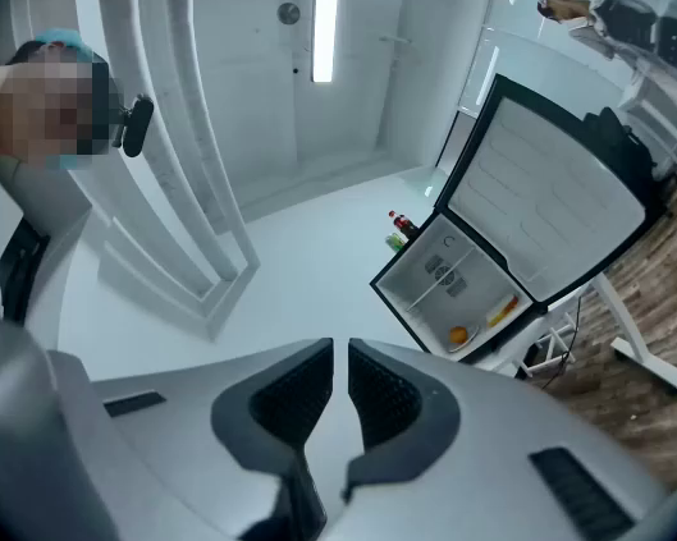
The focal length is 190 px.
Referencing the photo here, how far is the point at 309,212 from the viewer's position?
5.740 feet

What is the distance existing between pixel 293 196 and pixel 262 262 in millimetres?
975

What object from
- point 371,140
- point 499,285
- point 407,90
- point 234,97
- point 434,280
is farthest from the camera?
point 371,140

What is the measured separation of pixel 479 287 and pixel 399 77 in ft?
9.204

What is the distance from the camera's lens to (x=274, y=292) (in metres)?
1.335

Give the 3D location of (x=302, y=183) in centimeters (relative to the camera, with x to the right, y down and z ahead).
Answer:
(-43.6, -103.4, 215.6)

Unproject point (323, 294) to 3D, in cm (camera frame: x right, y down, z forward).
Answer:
(-10.5, 16.8, 132.9)

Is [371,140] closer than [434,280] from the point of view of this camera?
No

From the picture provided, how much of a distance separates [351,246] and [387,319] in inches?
25.17

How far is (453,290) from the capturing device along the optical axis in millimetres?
757

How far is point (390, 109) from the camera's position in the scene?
7.065 ft

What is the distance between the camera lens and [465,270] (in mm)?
718

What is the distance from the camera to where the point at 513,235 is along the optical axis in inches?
15.10

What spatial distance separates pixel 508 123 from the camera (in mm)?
265

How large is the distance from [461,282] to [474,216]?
14.29 inches

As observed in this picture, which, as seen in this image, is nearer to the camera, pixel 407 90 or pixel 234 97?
pixel 234 97

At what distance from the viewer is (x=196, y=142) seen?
1.987 feet

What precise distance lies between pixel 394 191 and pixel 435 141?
1.004 m

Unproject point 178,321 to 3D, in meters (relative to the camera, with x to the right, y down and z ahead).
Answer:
(-0.915, 0.314, 0.938)

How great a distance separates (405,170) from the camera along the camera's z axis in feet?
7.574

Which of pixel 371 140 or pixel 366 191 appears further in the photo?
pixel 371 140

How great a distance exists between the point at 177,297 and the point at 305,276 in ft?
2.804

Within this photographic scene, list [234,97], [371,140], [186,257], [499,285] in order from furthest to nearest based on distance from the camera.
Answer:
[371,140] > [234,97] > [186,257] > [499,285]
